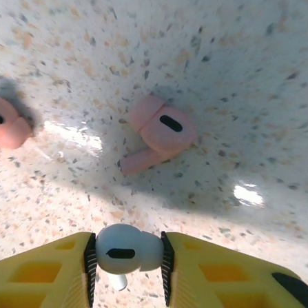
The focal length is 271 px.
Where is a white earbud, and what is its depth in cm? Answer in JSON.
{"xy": [122, 251], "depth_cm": 8.3}
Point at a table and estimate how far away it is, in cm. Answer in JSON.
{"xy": [247, 46], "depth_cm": 8.0}
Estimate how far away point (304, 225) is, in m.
0.10
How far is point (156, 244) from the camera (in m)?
0.09
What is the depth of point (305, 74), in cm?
7.9
